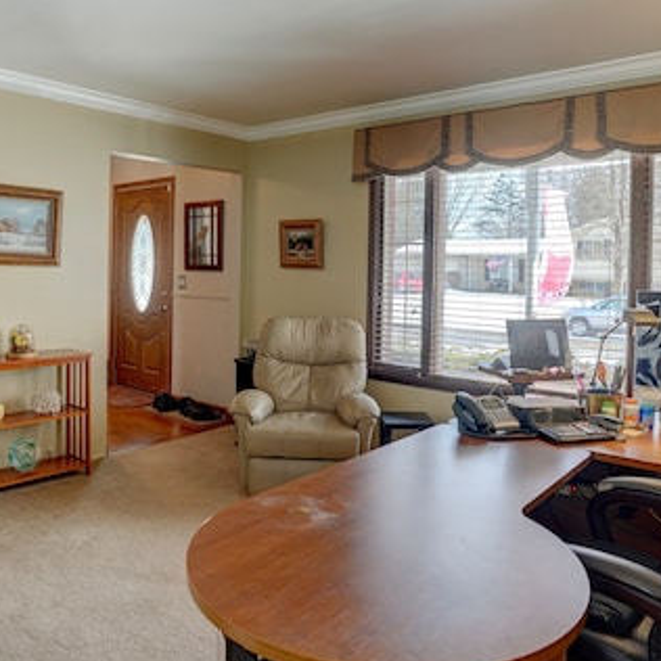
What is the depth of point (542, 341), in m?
3.139
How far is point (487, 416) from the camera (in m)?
2.533
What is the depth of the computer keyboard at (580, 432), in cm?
247.1
